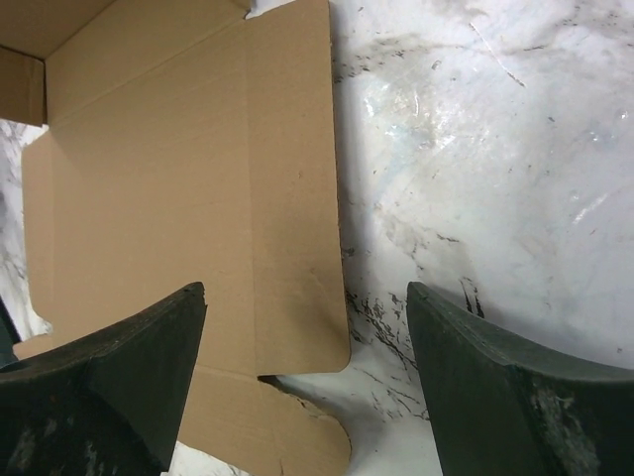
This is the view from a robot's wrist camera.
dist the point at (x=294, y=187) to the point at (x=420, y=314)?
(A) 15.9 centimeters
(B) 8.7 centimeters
(B) 8.7 centimeters
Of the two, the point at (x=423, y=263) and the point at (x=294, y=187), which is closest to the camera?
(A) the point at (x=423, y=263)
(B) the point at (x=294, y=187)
(A) the point at (x=423, y=263)
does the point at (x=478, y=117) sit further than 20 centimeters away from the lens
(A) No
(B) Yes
(A) No
